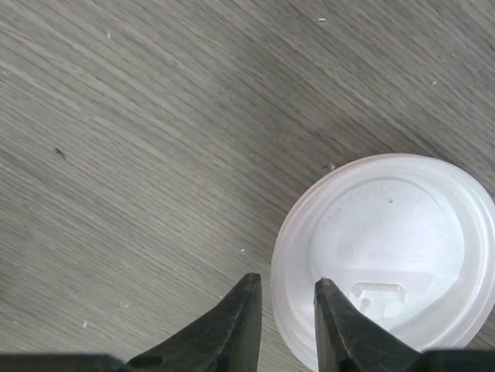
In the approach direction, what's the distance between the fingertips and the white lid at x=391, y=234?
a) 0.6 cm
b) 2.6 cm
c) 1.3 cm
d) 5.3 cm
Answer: b
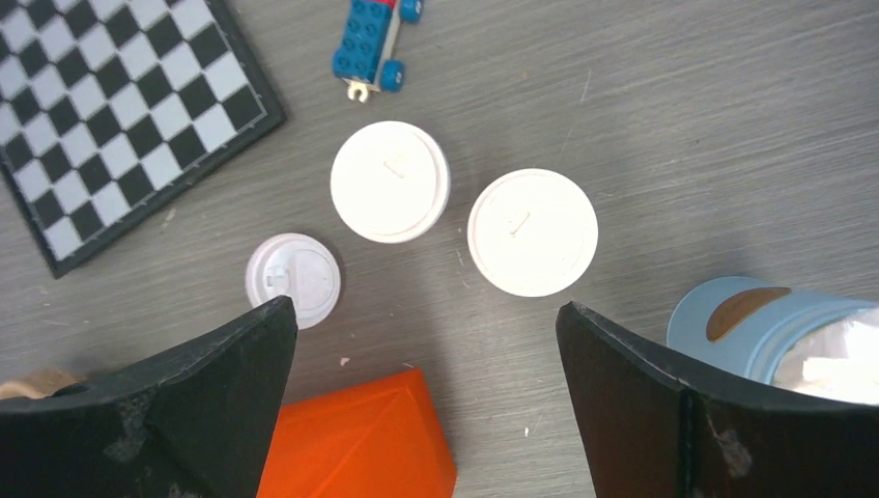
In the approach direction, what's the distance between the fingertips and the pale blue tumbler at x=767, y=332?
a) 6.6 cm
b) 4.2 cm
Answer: b
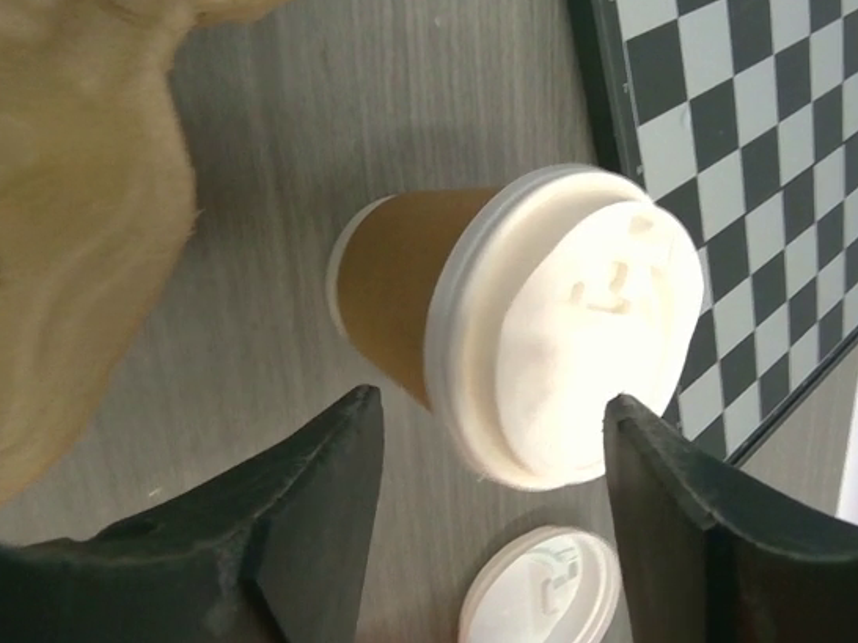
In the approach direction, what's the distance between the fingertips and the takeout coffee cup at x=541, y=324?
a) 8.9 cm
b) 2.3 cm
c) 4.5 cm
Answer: b
